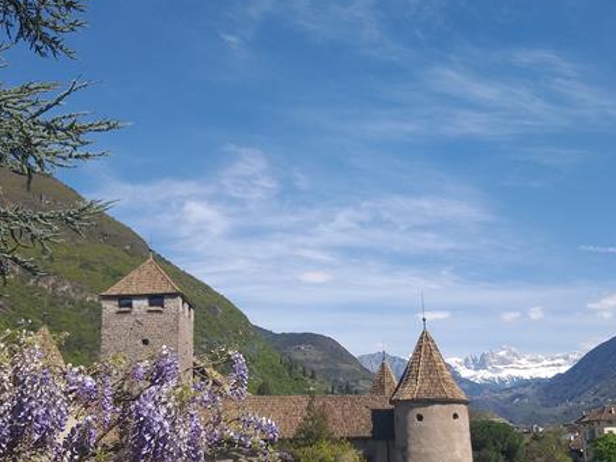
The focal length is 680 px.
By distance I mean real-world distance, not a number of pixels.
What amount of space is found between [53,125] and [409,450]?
88.7 feet

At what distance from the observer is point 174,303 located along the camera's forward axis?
34199 millimetres

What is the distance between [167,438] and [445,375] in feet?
92.7

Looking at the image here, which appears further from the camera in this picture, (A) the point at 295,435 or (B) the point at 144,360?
(A) the point at 295,435

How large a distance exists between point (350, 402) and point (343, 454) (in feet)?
21.1

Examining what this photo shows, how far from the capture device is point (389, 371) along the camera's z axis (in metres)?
43.0

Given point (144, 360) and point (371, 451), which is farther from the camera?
point (371, 451)

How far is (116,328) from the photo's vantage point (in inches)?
1354

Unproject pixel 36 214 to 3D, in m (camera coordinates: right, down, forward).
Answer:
(-3.95, -0.24, 9.99)

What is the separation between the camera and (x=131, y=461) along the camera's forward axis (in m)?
7.01

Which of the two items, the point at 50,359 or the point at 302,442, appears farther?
the point at 302,442

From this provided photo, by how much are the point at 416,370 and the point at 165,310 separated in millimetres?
12890

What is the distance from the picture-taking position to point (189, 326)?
36.6 m

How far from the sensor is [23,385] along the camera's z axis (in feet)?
21.8

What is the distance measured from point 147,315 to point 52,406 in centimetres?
2802

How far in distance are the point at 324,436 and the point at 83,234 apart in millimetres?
23239

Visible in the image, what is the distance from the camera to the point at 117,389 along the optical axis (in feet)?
24.4

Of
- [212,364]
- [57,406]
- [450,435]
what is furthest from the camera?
[450,435]

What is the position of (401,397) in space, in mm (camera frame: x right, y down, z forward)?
(4561, 8113, 32841)

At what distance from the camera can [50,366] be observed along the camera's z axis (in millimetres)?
7034

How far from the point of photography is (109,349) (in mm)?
34247

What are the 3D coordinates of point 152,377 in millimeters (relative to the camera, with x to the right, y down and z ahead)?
(-1706, 1613, 7460)

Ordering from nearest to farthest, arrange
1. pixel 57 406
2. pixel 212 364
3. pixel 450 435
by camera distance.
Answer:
pixel 57 406, pixel 212 364, pixel 450 435
